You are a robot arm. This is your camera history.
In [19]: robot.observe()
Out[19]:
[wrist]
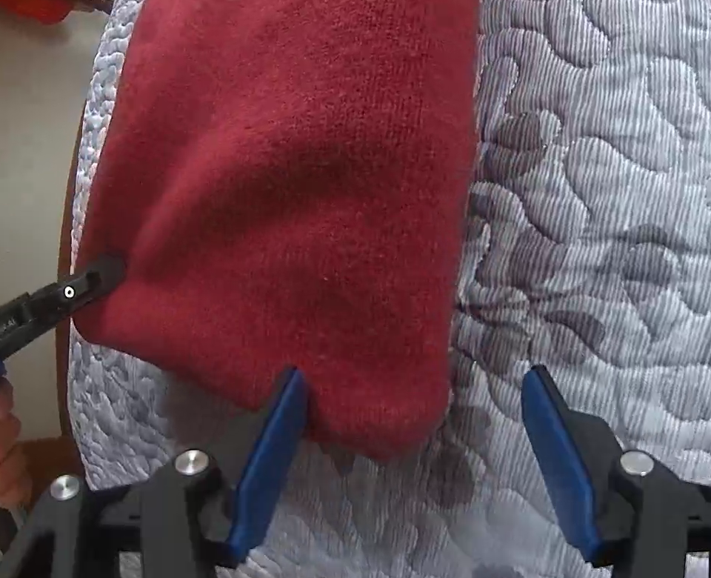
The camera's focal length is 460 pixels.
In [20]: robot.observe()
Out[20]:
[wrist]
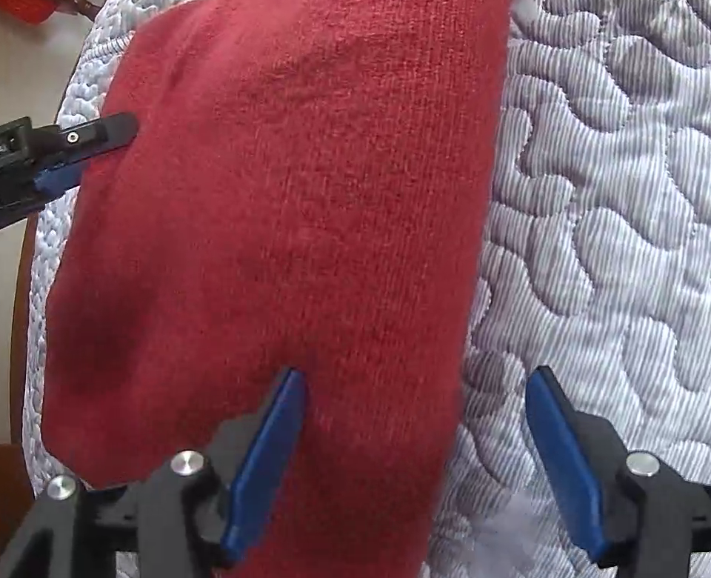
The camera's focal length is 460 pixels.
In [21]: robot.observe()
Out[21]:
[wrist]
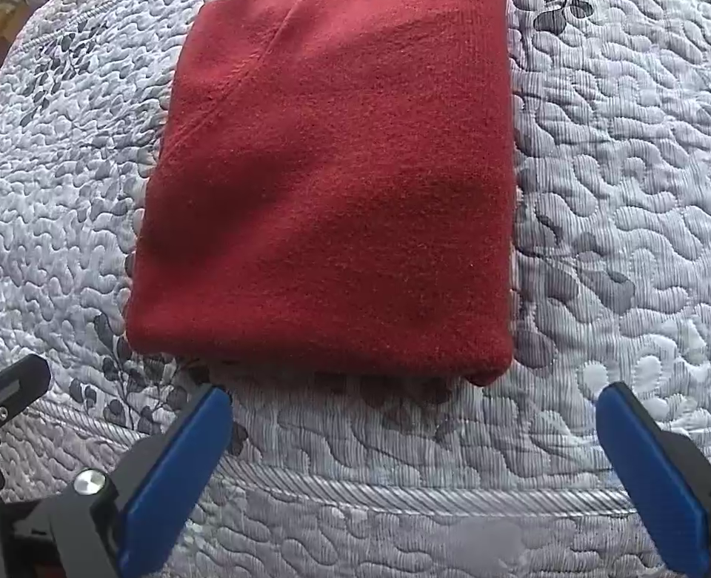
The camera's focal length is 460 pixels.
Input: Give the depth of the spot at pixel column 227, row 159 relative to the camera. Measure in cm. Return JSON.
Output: {"result_cm": 27.6}
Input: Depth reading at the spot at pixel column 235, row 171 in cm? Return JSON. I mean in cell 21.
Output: {"result_cm": 27.4}
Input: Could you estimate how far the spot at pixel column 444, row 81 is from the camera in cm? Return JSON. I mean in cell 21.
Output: {"result_cm": 24.3}
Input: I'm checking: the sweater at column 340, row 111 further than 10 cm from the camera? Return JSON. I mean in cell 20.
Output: {"result": true}
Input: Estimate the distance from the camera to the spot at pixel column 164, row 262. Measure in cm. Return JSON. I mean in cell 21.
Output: {"result_cm": 28.5}
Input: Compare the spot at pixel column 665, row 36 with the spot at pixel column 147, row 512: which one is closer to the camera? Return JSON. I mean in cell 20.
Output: {"result": "spot at pixel column 147, row 512"}
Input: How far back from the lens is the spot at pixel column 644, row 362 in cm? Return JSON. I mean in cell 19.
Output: {"result_cm": 12.3}
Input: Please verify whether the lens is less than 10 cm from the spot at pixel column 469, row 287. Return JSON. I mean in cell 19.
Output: {"result": false}
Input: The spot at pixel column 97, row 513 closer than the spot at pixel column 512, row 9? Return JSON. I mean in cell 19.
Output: {"result": true}
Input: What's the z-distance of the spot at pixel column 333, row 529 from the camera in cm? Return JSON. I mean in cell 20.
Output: {"result_cm": 14.6}
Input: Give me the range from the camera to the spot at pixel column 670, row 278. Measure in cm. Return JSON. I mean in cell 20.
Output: {"result_cm": 14.1}
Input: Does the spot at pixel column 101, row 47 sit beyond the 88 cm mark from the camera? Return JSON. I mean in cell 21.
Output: {"result": false}
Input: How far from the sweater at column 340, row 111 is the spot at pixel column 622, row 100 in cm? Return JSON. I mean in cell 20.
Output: {"result_cm": 11.4}
